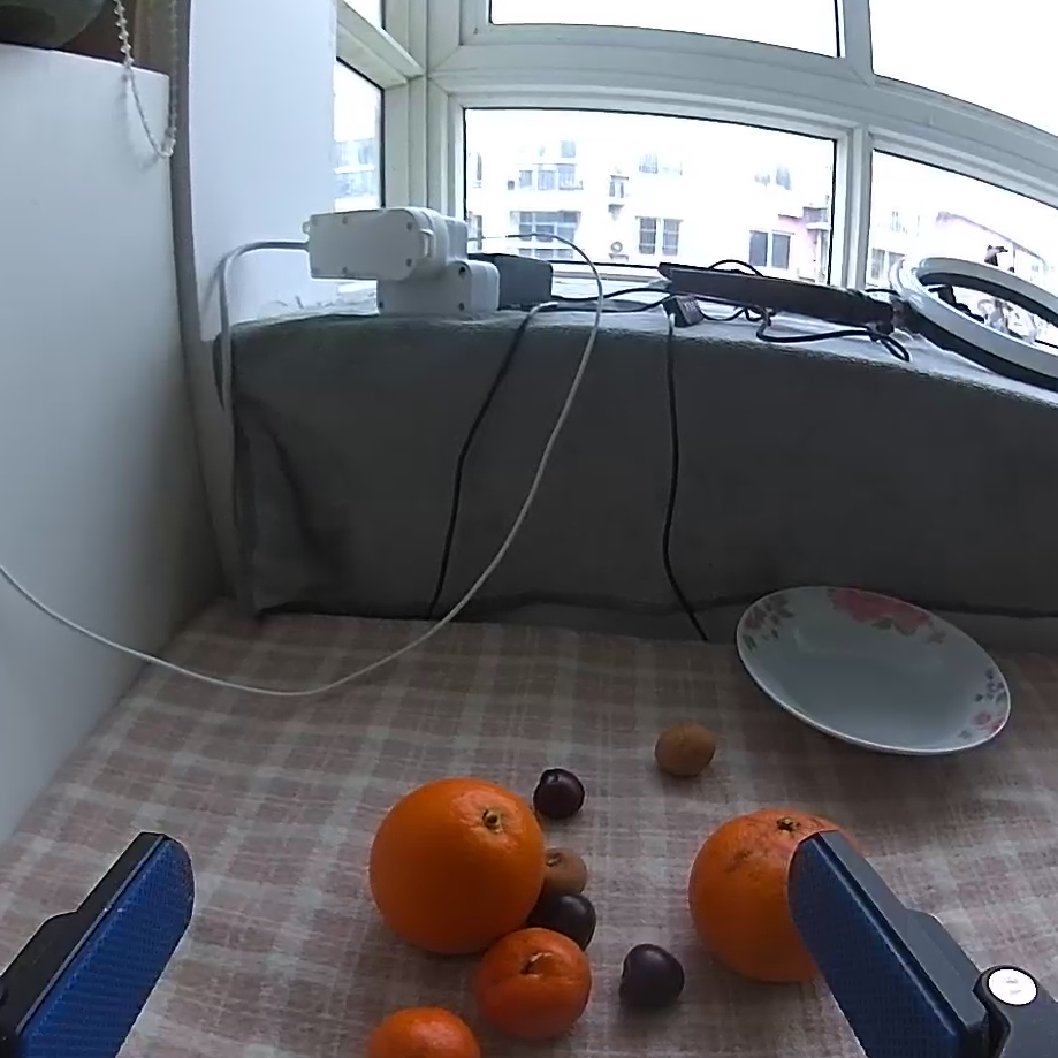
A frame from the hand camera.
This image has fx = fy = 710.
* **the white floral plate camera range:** 16 inches
